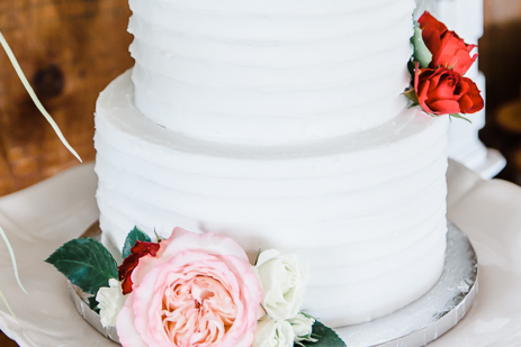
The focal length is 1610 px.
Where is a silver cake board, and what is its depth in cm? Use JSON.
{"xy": [382, 328], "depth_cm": 90.0}
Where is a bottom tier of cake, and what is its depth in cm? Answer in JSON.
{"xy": [288, 200], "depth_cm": 87.4}
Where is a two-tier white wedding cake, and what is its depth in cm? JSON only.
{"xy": [278, 118], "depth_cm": 88.1}
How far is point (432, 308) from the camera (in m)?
0.923
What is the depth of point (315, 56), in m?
0.872
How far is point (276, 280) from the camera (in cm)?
85.7
